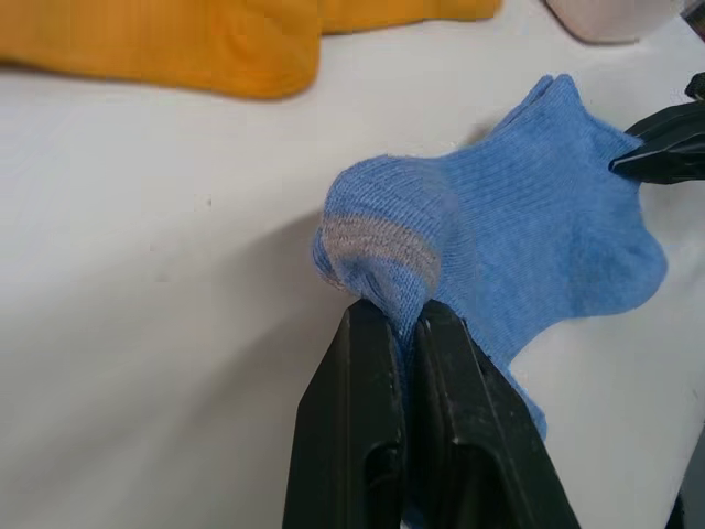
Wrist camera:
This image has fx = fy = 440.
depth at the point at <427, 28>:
0.245 m
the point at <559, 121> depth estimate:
0.179 m
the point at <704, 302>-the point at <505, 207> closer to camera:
The point at <505, 207>
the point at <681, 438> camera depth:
0.187 m
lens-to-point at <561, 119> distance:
0.179 m
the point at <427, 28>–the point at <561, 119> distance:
0.108 m
